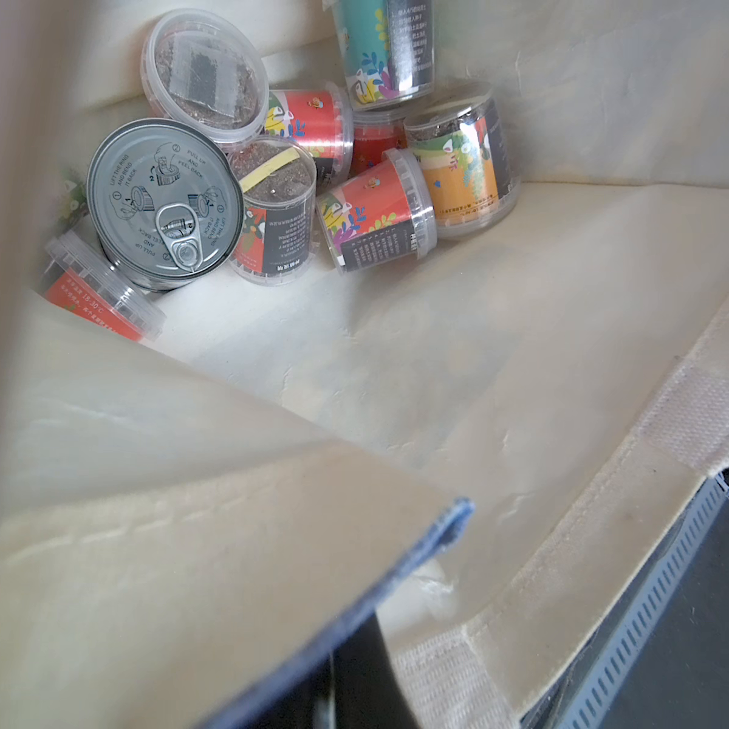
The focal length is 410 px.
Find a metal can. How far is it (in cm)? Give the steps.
Pixel: (164, 195)
Edges: (97, 231), (231, 170)
Size in pixels = sqrt((231 - 97)^2 + (231 - 170)^2) = 147 px
True size ≈ 7.3 cm
Depth = focal length * true size / size in pixels = 410 * 7.3 / 147 = 20.4 cm
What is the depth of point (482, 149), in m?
0.26
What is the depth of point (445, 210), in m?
0.27
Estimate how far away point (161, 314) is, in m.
0.22
